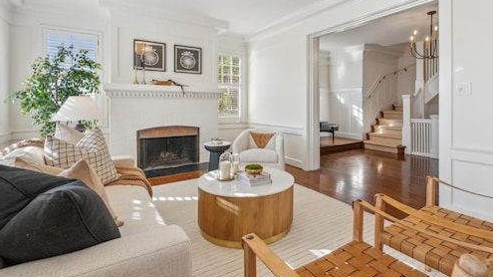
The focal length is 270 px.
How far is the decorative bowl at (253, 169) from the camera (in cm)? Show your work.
Opposite edges: (244, 169), (263, 169)
True size ≈ 17.2 cm
Size in the image = 263 - 244 = 19 px
Depth = focal length × true size / size in the image = 270 × 17.2 / 19 = 244.4 cm
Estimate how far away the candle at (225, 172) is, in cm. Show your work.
Opposite edges: (225, 160), (225, 181)
True size ≈ 18.7 cm
Size in the image = 181 - 160 = 21 px
Depth = focal length × true size / size in the image = 270 × 18.7 / 21 = 240.4 cm
